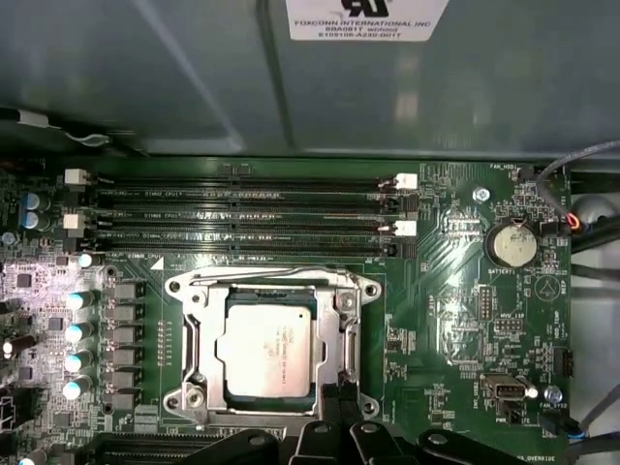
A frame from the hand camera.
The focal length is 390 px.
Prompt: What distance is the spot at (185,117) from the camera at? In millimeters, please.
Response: 145 mm

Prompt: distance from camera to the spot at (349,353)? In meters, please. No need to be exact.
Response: 0.18 m

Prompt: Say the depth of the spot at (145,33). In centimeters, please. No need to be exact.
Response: 9 cm

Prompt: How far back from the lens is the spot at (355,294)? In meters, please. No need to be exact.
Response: 0.18 m

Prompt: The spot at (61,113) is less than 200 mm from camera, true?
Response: Yep

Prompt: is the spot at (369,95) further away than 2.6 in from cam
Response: Yep

